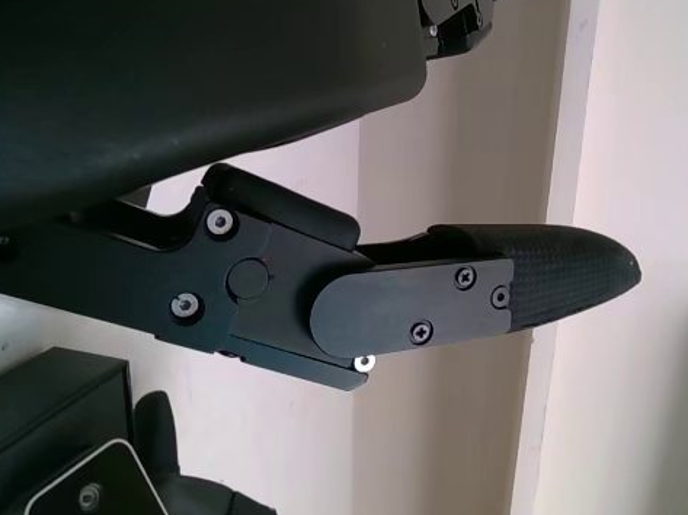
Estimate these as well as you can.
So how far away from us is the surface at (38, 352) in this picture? 218 millimeters.
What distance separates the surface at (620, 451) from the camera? 682 millimeters.
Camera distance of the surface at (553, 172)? 512 millimeters.
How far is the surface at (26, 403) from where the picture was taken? 183 millimeters.
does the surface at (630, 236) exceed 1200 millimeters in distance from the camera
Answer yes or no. No.
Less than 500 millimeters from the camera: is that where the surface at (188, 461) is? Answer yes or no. Yes.
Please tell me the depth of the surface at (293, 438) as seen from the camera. 484 millimeters.
